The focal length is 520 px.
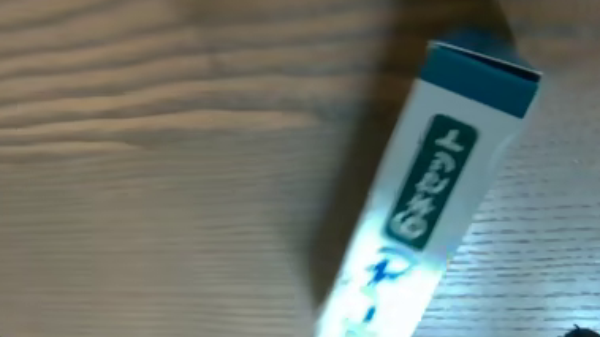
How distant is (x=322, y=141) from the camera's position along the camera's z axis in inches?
7.32

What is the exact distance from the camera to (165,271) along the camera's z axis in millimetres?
225

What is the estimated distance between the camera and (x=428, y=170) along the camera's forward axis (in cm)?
9.9

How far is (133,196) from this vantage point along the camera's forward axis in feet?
0.709

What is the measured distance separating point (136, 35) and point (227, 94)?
40 millimetres

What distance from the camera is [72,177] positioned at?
0.221 metres

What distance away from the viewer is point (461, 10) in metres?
0.160

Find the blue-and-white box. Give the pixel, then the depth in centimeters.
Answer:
(421, 255), 10.6 centimeters

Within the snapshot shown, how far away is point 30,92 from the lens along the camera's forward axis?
0.696 feet

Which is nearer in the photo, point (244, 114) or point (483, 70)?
point (483, 70)

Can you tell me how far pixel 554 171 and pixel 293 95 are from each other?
0.299 ft

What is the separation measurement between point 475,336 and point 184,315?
12.4 centimetres

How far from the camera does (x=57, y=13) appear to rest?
7.75 inches

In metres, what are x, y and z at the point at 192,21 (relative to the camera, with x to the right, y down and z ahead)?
(-0.038, -0.053, 0.184)

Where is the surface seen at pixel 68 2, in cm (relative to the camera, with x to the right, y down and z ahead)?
(-8.8, -6.3, 19.4)

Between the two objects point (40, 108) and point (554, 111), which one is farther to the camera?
point (40, 108)

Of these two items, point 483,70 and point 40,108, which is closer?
point 483,70

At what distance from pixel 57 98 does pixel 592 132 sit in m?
0.198
